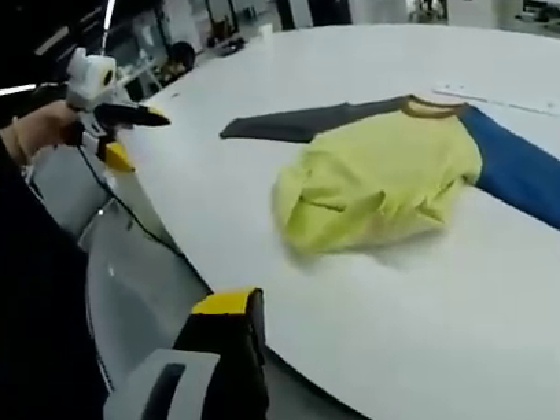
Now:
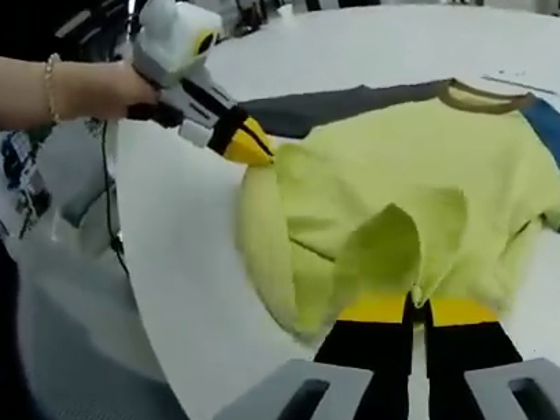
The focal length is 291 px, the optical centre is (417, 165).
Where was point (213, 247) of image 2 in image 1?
[254, 216]
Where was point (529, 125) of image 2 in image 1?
[461, 124]
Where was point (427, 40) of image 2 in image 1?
[393, 61]
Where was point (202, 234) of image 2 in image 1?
[242, 209]
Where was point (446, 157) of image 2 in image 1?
[406, 148]
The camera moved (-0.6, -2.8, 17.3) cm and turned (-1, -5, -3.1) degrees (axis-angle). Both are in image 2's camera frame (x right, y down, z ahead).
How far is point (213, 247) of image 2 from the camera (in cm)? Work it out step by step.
In image 1: (254, 216)
Lens distortion: too large to triangulate
Depth by eye ≈ 23.9 cm
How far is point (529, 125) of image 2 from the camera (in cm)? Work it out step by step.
In image 1: (461, 124)
Lens distortion: too large to triangulate
Depth by eye ≈ 33.3 cm
